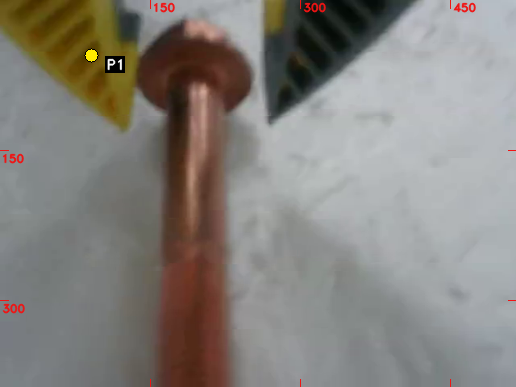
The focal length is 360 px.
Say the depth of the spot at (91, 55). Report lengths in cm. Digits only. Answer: 8.4
